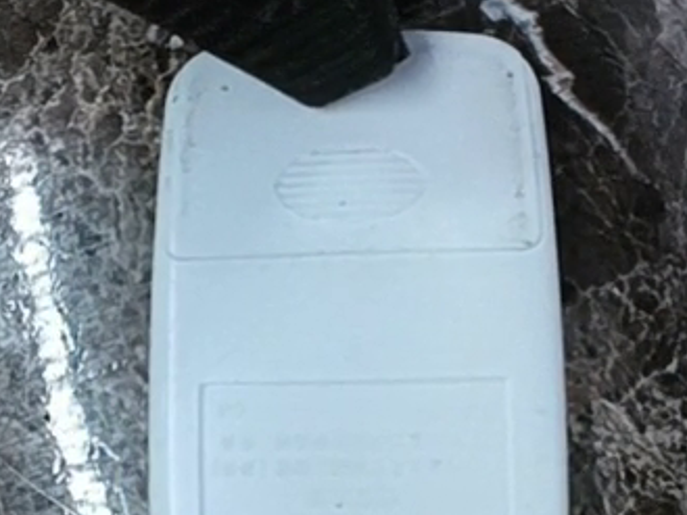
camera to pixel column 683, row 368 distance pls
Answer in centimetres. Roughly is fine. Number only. 10
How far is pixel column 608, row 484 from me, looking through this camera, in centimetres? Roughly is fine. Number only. 10
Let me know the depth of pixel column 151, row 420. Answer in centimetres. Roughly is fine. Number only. 9
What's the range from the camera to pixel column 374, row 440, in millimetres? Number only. 83
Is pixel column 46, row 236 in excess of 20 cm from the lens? No.
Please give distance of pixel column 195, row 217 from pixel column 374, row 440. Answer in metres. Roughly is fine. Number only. 0.04
